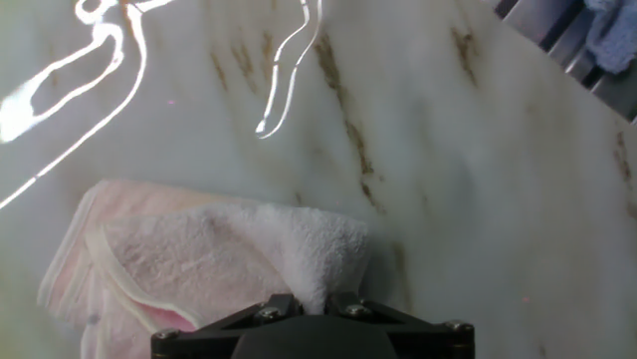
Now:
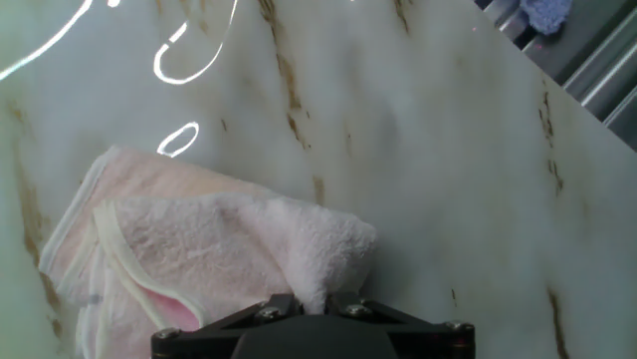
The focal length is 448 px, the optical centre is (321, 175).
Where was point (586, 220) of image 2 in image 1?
out of view
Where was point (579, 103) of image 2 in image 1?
out of view
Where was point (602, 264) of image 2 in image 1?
out of view
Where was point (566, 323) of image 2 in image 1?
out of view
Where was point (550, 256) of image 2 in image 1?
out of view
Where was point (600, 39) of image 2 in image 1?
out of view
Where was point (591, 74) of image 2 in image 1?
out of view
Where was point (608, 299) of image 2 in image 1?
out of view
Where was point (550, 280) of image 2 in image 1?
out of view
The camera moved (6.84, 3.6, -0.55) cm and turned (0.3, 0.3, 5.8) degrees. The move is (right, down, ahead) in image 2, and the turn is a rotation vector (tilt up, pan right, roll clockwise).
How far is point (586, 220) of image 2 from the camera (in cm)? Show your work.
Match in image 1: out of view, so can't triangulate
Depth ≈ 30.8 cm
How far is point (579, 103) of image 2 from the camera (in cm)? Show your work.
Match in image 1: out of view, so can't triangulate
Depth ≈ 31.6 cm
